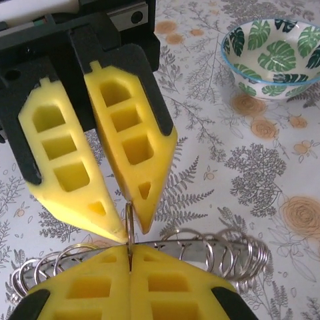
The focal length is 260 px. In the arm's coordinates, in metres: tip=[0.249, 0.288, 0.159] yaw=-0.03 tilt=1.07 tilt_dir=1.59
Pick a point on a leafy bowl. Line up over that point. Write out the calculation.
Leafy bowl: at (278, 57)
Going straight down, the gripper lands at: (146, 307)
Gap right in the image ~ 0.188 m
Gap up in the image ~ 0.274 m
Image right, in the arm's axes = (cos(yaw), sin(yaw)) = (cos(-0.03), sin(-0.03)) = (1.000, -0.030)
Image up, in the arm's axes = (-sin(yaw), cos(yaw)) = (0.030, 1.000)
Move = gap right * image right + gap up * image up = 0.188 * (1.000, -0.030) + 0.274 * (0.030, 1.000) = (0.196, 0.268) m
New position = tip + move = (0.249, 0.288) + (0.196, 0.268) = (0.445, 0.556) m
Length of the move = sqrt(0.196**2 + 0.268**2) = 0.332 m
Lined up to begin with (within 0.02 m)? 0.332 >= 0.02, so no
